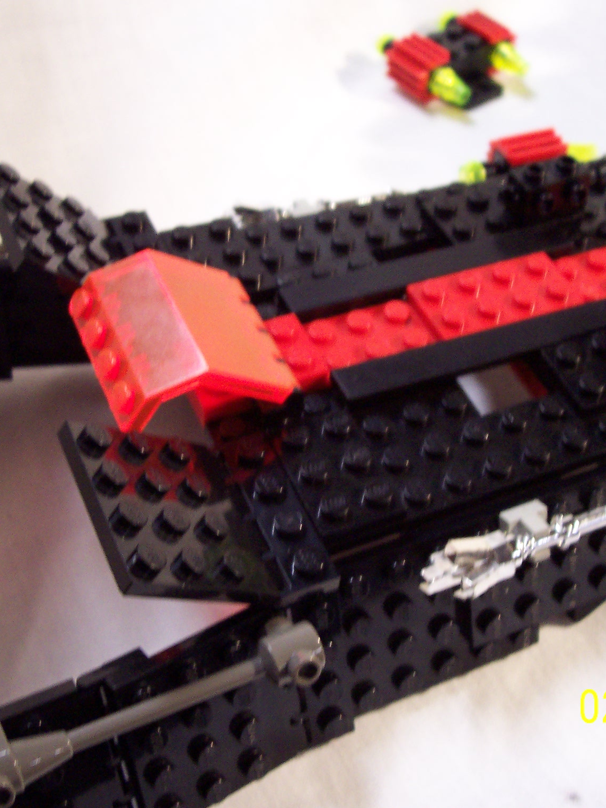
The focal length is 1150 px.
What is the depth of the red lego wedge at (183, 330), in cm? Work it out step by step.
Endpoints: (70, 300), (296, 384)
Real span ≈ 4.1 cm
Span in the image = √((296 - 70)² + (384 - 300)²) = 241 px
Distance from the camera = focal length · real span / span in the image = 1150 · 4.1 / 241 = 19.6 cm
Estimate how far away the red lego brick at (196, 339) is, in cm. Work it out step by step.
Endpoints: (69, 303), (296, 385)
Real span ≈ 4.1 cm
Span in the image = √((296 - 69)² + (385 - 303)²) = 241 px
Distance from the camera = focal length · real span / span in the image = 1150 · 4.1 / 241 = 19.6 cm
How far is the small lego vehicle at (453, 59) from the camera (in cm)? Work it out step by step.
Endpoints: (390, 76), (514, 36)
Real span ≈ 3.9 cm
Span in the image = √((514 - 390)² + (76 - 36)²) = 130 px
Distance from the camera = focal length · real span / span in the image = 1150 · 3.9 / 130 = 34.5 cm
